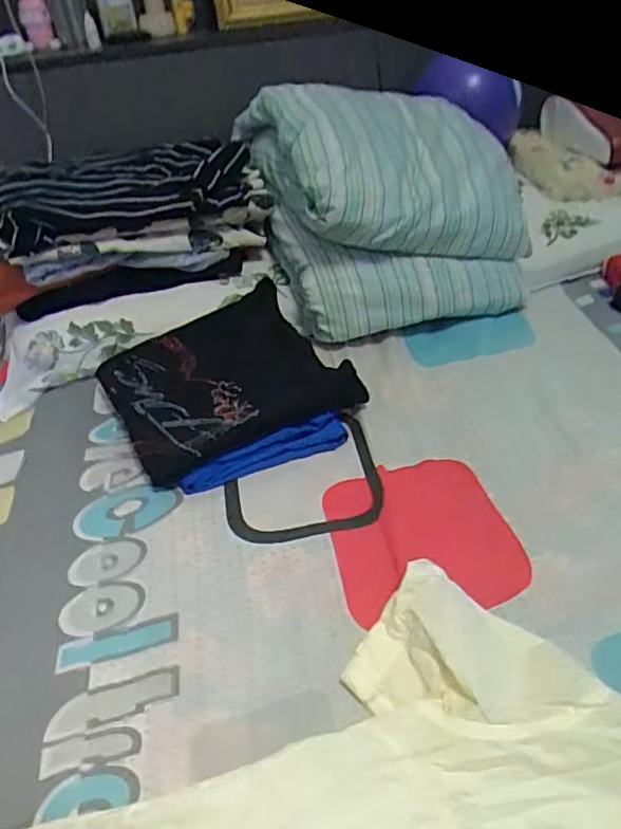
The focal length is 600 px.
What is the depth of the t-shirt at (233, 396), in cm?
78.6
